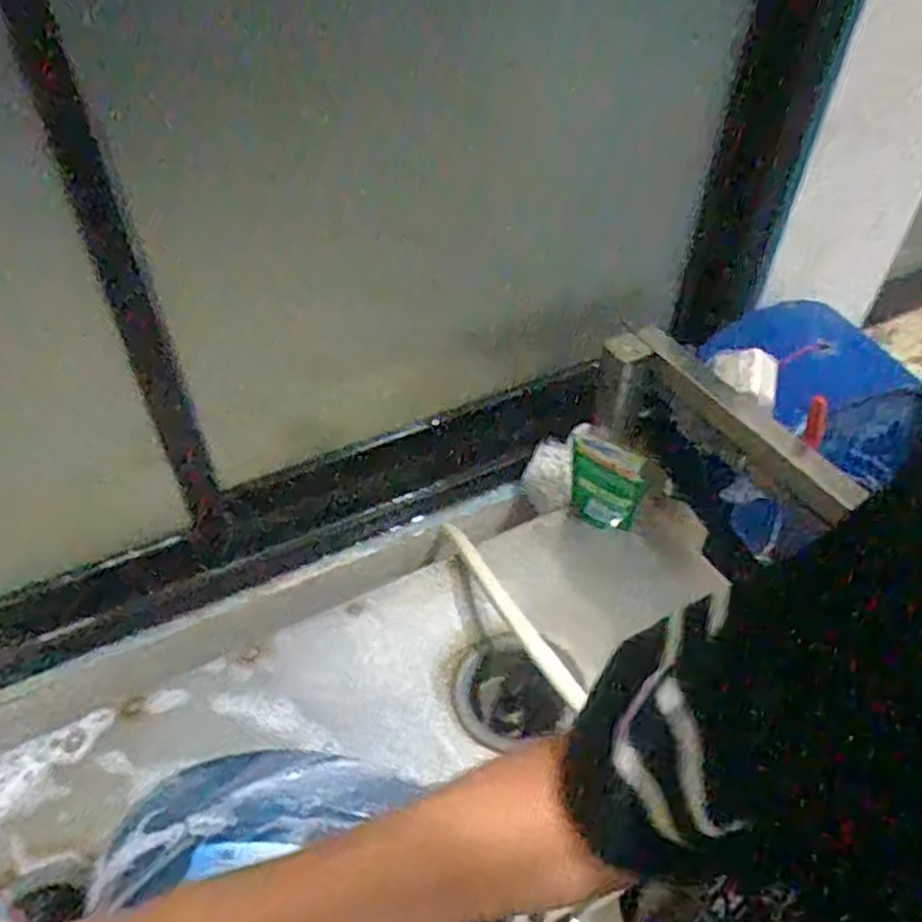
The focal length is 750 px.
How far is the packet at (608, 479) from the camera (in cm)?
86.7
